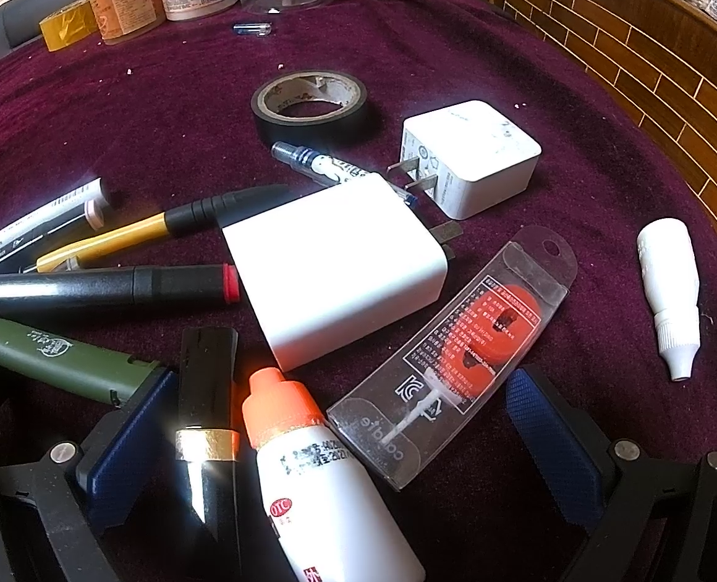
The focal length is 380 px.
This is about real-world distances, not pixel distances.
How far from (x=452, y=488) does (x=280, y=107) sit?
0.188m

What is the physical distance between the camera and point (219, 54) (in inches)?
9.27

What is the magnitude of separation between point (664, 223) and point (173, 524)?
20.5 cm

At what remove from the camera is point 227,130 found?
0.181m

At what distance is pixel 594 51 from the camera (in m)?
0.614

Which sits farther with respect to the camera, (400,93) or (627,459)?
(400,93)

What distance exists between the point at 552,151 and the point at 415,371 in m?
0.149

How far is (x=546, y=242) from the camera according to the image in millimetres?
127

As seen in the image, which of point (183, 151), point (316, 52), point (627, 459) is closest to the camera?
point (627, 459)

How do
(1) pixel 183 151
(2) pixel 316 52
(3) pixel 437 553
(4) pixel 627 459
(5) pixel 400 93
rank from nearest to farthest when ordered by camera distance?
(4) pixel 627 459, (3) pixel 437 553, (1) pixel 183 151, (5) pixel 400 93, (2) pixel 316 52

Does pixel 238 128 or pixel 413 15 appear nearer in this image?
pixel 238 128

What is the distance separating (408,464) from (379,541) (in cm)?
2.8

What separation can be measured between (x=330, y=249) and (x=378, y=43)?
0.703 ft

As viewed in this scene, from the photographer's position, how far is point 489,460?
0.331 feet

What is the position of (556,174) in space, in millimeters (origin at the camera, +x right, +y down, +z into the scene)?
(100, -56, 166)

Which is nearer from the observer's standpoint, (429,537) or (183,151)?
(429,537)

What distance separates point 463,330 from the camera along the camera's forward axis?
0.362ft

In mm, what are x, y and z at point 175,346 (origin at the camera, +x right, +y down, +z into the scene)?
(-61, 20, 118)

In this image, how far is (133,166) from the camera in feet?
0.548

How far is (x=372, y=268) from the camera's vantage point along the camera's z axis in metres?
0.104

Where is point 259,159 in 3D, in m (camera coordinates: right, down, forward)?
(-0.046, -0.061, 0.167)

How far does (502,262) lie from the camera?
121 millimetres
